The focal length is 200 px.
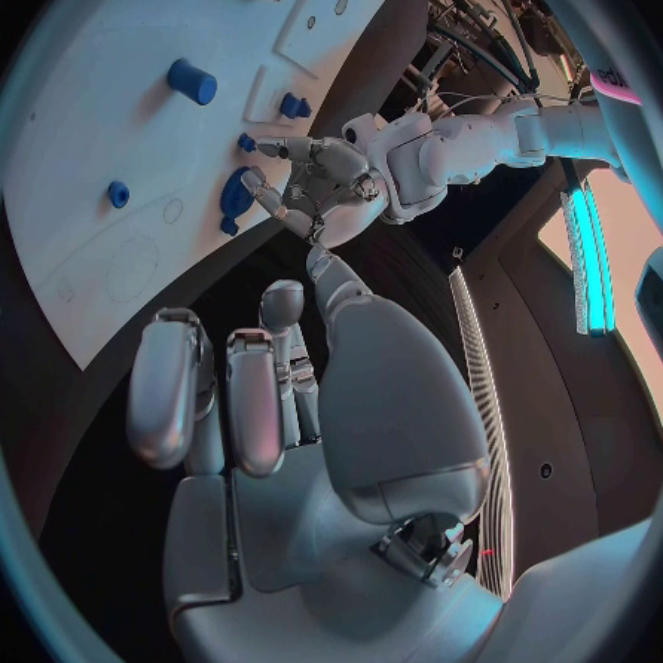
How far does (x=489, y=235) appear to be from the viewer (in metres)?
2.348

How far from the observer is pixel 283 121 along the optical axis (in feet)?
0.651

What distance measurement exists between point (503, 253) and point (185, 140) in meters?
3.073

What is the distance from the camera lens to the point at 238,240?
329mm

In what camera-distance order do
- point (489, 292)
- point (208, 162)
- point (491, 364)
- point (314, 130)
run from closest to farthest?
point (208, 162), point (314, 130), point (491, 364), point (489, 292)

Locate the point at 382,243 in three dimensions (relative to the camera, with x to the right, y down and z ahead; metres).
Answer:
(0.512, -0.706, 1.894)

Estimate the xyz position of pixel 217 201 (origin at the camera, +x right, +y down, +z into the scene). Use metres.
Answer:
(-0.141, -0.128, 0.205)

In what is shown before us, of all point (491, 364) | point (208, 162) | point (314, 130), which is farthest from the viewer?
point (491, 364)

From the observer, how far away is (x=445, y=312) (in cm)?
209.5

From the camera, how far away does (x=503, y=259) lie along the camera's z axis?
1934mm

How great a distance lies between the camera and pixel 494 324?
66.67 inches

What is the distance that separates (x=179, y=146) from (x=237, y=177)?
0.102 metres

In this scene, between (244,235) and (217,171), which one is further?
(244,235)

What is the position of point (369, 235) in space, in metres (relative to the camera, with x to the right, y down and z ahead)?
(0.355, -0.719, 1.783)

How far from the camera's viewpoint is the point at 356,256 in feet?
5.093

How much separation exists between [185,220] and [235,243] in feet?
0.518

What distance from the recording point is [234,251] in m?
0.342

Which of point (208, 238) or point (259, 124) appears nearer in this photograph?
point (259, 124)

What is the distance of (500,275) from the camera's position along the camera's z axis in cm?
188.4

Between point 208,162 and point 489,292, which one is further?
point 489,292

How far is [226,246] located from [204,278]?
58 mm

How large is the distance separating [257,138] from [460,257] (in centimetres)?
344.2

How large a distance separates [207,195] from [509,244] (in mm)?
3122
